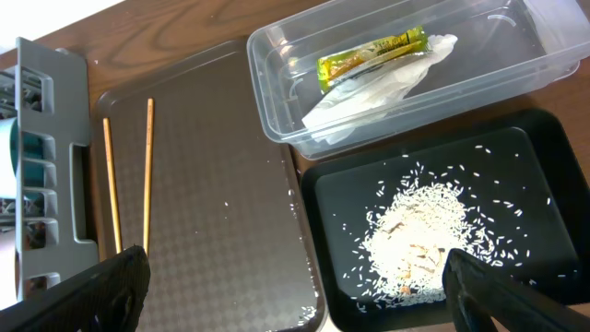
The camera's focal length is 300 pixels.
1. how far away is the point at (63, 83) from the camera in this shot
About 45.6 cm from the camera.
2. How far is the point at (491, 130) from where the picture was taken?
Depth: 34.0 cm.
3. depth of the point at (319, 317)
Its depth is about 34.9 cm.
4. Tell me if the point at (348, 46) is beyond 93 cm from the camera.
Nope.
